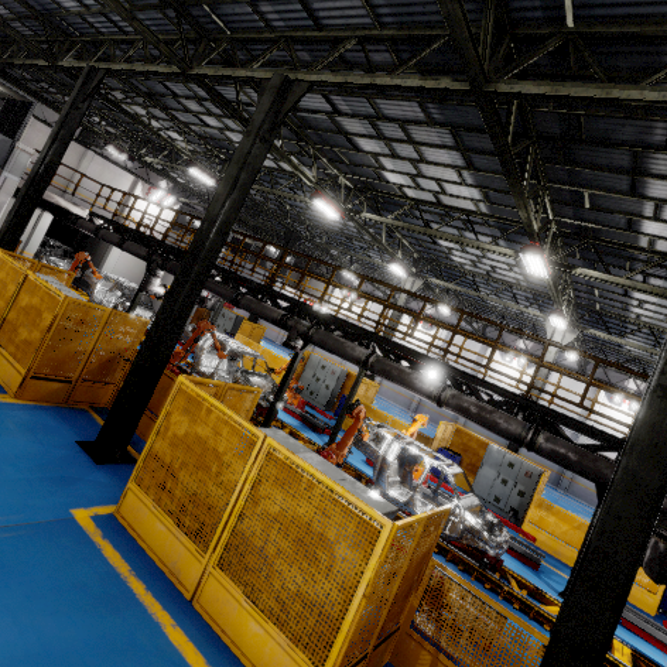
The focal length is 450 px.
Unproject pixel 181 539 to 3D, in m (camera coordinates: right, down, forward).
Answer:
(-2.00, 2.70, 6.40)

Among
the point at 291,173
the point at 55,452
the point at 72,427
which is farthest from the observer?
the point at 291,173

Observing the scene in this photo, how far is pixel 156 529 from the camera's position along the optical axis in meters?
6.70

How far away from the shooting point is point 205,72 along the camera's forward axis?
33.5 feet

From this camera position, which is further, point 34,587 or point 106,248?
point 106,248

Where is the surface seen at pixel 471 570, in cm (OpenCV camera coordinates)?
(321, 540, 1082)

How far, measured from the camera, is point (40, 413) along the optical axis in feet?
30.5

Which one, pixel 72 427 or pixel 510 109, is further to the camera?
pixel 72 427

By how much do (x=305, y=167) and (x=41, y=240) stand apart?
1667 cm

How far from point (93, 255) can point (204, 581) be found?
25.3m

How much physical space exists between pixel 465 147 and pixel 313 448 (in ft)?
32.5

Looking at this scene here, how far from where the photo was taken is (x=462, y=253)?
64.3 ft

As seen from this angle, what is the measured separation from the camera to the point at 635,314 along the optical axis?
17051 millimetres

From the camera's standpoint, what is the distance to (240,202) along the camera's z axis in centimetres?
880

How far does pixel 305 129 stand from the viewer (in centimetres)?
1357

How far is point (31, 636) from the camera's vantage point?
4759mm

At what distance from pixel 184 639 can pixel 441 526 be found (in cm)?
345

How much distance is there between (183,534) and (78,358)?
550cm

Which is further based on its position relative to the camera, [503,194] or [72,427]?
[503,194]

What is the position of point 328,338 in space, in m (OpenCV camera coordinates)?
(-0.10, 0.08, 11.85)

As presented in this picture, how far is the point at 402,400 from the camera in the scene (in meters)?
38.4

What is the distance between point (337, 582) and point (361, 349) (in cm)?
655

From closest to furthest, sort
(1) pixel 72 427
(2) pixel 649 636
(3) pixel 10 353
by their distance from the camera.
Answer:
(1) pixel 72 427, (3) pixel 10 353, (2) pixel 649 636
